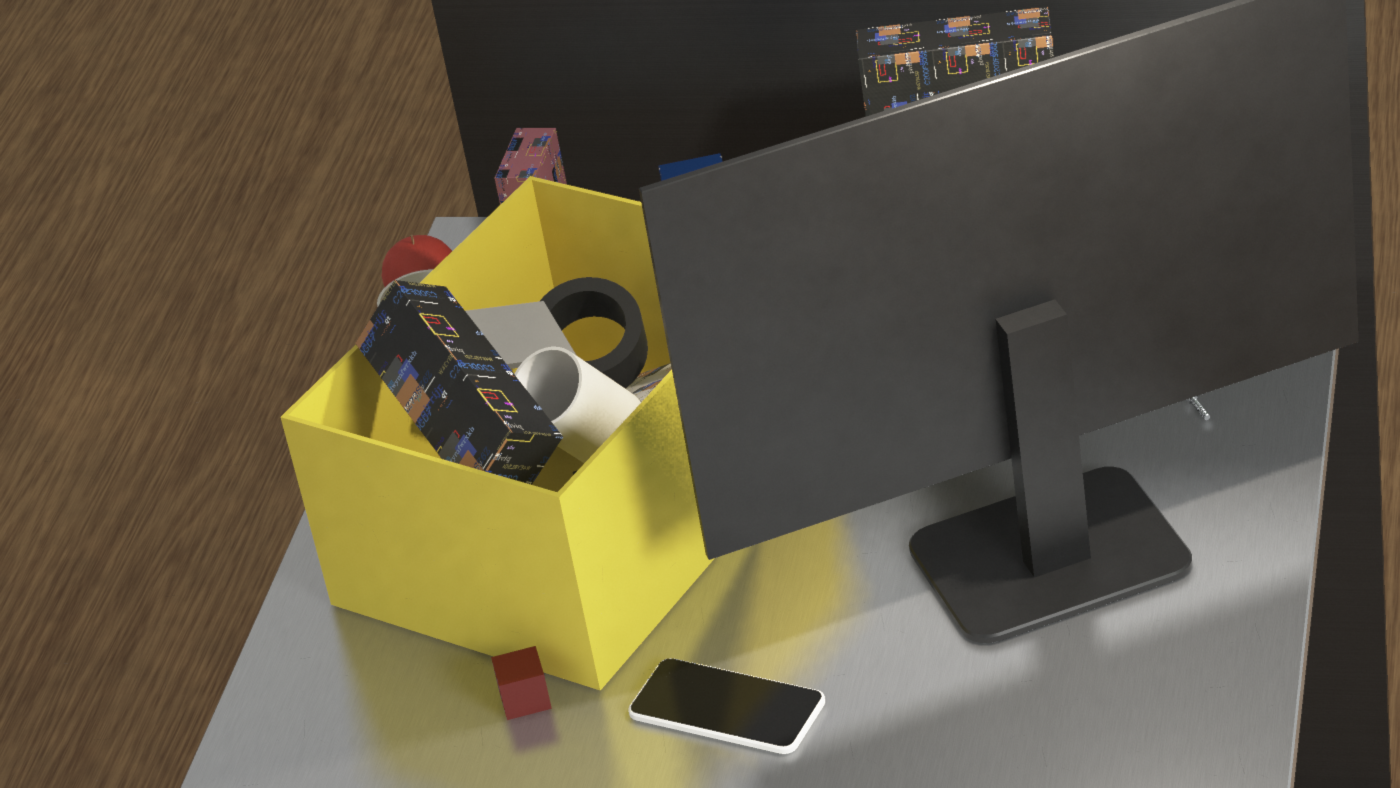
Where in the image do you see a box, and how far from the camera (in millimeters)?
[456, 383], 3082 millimeters

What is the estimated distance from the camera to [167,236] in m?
5.54

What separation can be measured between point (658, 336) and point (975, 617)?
0.49m

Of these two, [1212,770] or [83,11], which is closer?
[1212,770]

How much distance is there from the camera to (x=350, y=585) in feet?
10.59

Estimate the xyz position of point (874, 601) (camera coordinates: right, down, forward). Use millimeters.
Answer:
(156, 185, 3160)

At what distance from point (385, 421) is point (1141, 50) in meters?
0.81

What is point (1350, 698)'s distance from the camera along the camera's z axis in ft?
13.51

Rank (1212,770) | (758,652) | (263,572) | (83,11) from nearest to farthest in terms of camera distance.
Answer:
(1212,770) → (758,652) → (263,572) → (83,11)

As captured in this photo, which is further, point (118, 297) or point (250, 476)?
point (118, 297)

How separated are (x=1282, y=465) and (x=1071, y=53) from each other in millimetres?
539

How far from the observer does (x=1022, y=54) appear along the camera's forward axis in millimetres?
3276

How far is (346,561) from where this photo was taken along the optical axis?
3208mm

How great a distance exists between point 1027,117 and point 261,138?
118.34 inches

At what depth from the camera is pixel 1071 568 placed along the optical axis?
3143 millimetres

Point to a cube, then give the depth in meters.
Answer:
(521, 682), 3.083 meters

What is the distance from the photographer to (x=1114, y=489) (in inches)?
126.83

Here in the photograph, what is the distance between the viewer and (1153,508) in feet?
10.47

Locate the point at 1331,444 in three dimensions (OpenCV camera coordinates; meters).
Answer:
(0.695, 0.056, 3.894)
